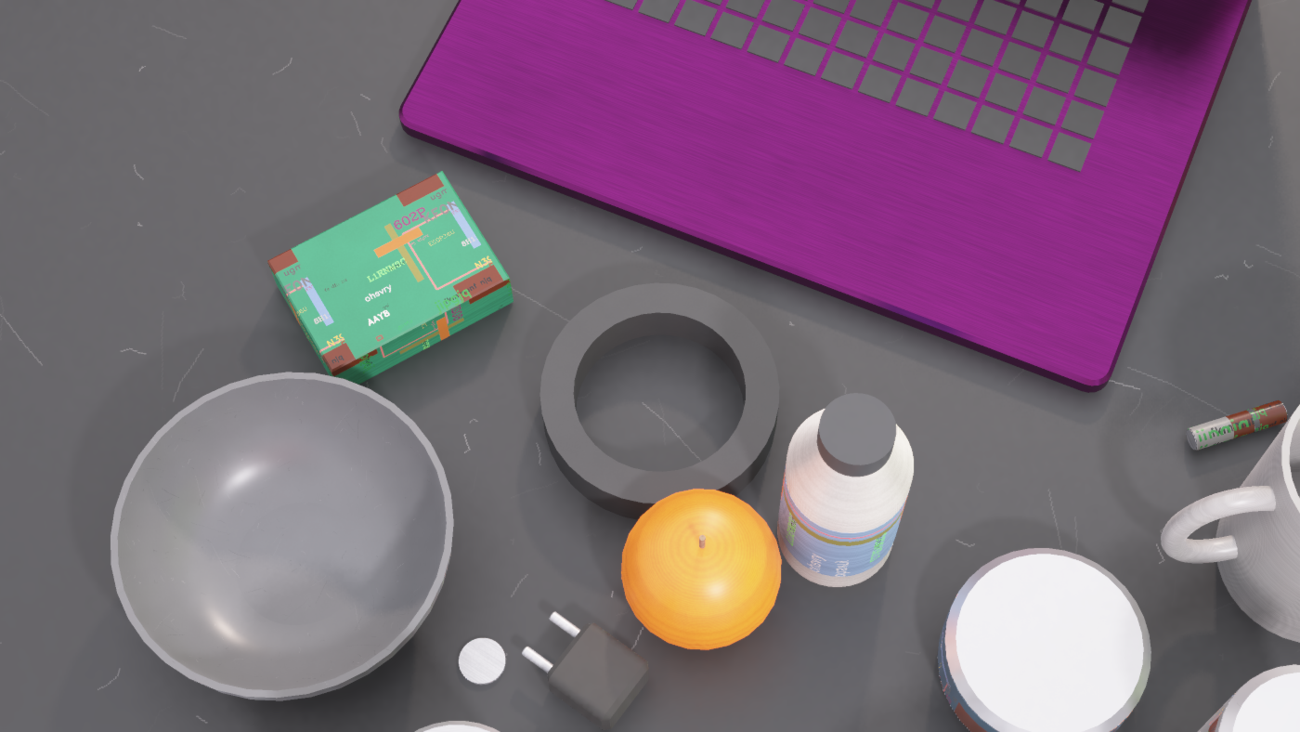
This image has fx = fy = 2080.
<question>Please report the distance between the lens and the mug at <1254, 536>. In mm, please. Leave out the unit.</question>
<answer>853</answer>
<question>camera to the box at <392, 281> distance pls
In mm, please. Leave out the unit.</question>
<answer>935</answer>
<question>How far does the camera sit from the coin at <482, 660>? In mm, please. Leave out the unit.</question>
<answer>890</answer>
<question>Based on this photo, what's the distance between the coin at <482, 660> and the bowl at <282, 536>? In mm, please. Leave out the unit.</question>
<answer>105</answer>
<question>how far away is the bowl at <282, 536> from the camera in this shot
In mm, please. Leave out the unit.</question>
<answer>911</answer>
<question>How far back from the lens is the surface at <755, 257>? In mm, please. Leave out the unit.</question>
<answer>956</answer>
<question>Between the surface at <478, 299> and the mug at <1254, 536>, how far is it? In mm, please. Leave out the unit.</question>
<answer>351</answer>
